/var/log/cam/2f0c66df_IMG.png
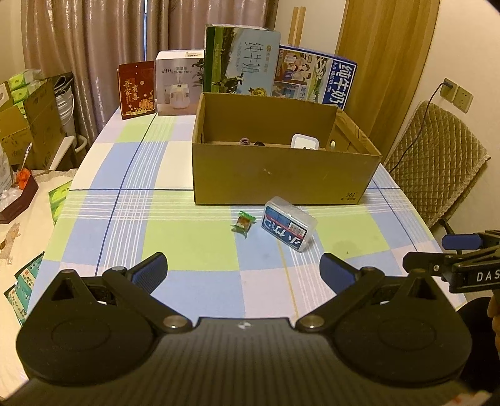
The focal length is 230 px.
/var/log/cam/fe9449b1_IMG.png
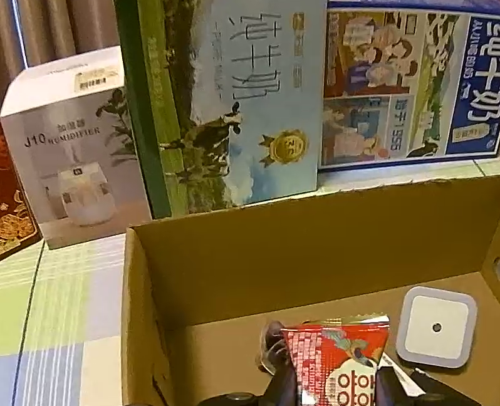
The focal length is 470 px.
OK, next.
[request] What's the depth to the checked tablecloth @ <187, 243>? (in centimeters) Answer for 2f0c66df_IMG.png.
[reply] 35.8 cm
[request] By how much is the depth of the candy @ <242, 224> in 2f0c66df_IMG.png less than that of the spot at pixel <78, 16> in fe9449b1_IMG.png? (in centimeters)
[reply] 86.3 cm
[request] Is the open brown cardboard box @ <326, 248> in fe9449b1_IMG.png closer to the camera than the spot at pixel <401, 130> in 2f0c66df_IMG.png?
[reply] Yep
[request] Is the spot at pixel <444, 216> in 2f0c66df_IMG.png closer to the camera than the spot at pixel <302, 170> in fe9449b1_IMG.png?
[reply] Nope
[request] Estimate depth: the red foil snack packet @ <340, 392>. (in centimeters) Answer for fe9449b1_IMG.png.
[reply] 14.2 cm
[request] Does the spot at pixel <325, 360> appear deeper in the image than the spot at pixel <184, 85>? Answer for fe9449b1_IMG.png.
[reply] Nope
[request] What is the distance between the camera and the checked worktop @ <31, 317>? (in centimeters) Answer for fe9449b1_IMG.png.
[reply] 45.3 cm
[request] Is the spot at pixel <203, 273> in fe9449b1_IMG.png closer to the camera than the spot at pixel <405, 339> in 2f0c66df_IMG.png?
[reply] Nope
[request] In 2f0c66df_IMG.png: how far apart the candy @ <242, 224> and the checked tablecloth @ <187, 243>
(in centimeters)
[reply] 9.4 cm
